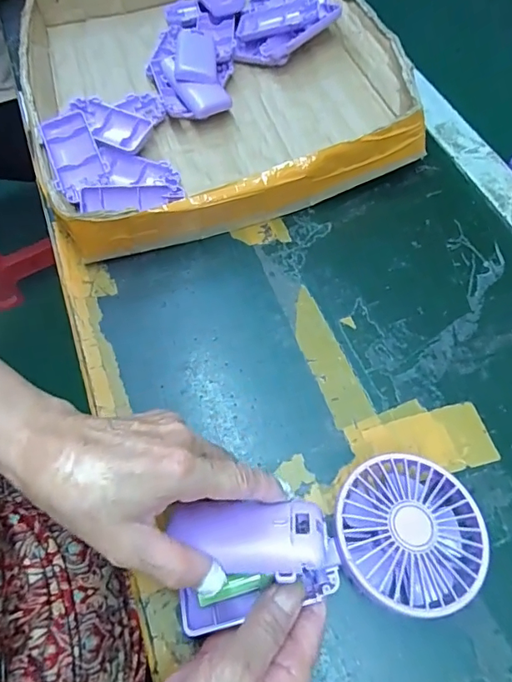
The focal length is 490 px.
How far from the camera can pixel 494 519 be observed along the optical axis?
0.350 metres

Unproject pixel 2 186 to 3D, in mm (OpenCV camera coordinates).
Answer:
(-769, -477, 1407)

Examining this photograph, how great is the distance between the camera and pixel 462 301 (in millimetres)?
416

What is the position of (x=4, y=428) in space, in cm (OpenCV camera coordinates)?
(-13.7, 4.4, 26.8)

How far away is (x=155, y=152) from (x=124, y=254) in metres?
0.133

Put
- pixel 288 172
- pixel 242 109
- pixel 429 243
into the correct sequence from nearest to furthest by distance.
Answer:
pixel 288 172, pixel 429 243, pixel 242 109

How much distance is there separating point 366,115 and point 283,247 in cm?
18.1

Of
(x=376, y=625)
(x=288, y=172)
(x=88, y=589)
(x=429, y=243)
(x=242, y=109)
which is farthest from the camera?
(x=242, y=109)

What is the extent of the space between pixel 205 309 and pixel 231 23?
383 mm

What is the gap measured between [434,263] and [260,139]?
8.55 inches

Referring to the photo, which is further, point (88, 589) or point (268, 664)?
point (88, 589)

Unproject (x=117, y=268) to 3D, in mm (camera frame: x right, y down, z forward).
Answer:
(-126, -70, 435)

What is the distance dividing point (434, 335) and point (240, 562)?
0.233 m

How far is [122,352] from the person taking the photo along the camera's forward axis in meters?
0.401

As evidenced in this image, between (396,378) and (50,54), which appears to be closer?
(396,378)

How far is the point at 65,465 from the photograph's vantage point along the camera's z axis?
0.844 ft

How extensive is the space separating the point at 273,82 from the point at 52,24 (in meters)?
0.320

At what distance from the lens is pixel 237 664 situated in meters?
0.255

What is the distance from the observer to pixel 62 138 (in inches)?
17.91

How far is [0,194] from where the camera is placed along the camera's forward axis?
1.423 meters

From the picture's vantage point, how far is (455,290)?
420mm

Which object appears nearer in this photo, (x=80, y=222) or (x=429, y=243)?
(x=80, y=222)

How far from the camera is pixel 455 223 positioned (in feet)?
1.477
